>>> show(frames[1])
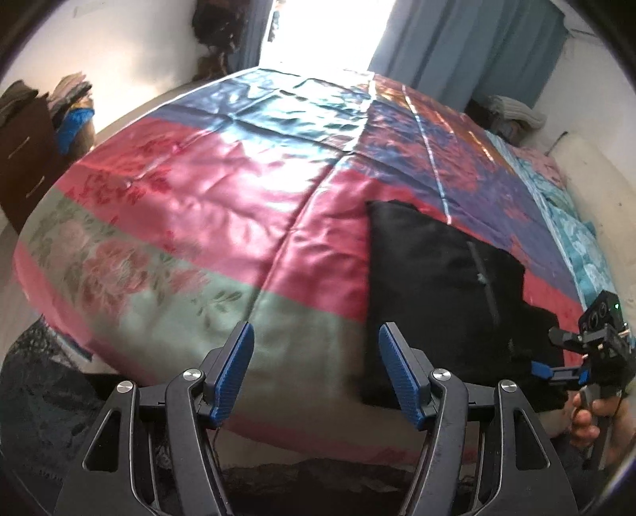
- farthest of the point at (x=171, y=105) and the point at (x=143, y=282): The point at (x=171, y=105)
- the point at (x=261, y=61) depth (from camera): 1.848 meters
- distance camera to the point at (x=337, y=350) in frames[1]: 0.190 meters
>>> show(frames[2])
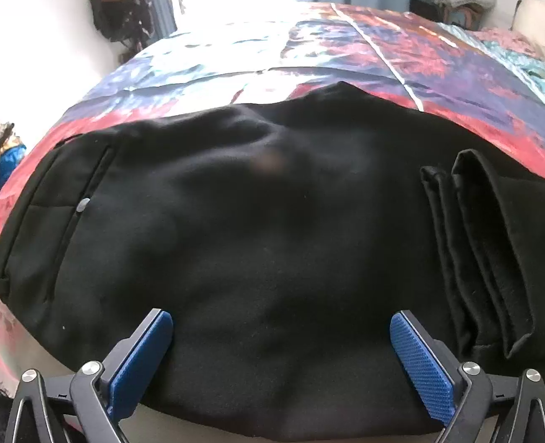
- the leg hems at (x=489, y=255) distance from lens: 0.097 meters
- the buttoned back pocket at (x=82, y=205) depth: 0.136 meters
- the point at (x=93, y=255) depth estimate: 0.115 meters
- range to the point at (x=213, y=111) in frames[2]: 0.183 meters
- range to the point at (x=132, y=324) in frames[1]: 0.157 meters
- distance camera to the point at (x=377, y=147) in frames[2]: 0.159 meters
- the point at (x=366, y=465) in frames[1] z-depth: 0.143 meters
